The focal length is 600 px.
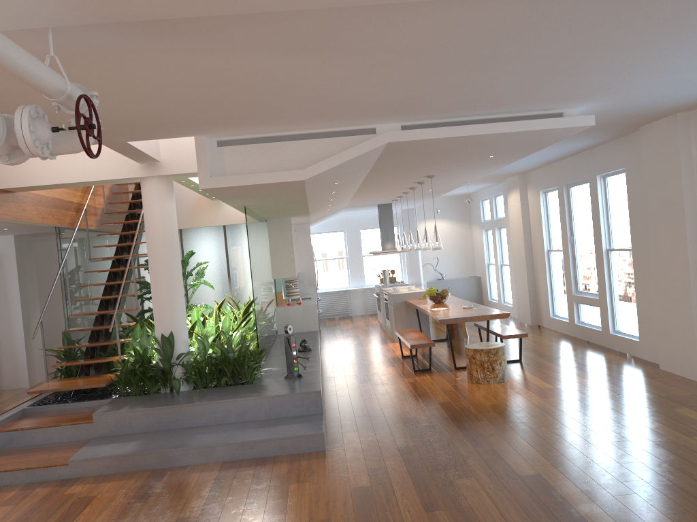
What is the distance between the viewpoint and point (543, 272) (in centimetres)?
1029

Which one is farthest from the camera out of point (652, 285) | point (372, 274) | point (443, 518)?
point (372, 274)

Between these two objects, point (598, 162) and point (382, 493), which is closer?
point (382, 493)

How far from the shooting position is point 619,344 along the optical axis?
789cm

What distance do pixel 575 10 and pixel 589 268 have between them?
6.38m

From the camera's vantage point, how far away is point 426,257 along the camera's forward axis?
14.6 meters

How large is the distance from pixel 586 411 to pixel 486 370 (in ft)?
4.84

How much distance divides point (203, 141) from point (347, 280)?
10.3 m

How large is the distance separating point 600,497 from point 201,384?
12.9 feet

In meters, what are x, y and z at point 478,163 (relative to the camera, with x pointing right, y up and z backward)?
(1.53, 1.15, -7.13)

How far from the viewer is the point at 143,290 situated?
951cm

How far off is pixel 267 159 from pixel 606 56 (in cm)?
273

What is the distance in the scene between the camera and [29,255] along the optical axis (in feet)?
31.6

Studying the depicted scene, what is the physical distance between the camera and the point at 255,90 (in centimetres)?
381

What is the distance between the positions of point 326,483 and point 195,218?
6.95 metres

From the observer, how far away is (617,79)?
4395mm

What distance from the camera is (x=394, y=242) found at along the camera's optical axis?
12435 millimetres

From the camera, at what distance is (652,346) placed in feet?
23.3

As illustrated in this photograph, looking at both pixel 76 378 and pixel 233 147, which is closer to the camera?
pixel 233 147

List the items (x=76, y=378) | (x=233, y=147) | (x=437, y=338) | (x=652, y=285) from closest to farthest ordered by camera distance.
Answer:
1. (x=233, y=147)
2. (x=76, y=378)
3. (x=652, y=285)
4. (x=437, y=338)

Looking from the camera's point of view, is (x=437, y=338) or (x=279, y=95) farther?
(x=437, y=338)

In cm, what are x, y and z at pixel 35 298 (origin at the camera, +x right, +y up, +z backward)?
(-503, -60, -969)

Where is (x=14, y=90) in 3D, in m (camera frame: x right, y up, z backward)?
(-1.86, 0.95, -3.36)
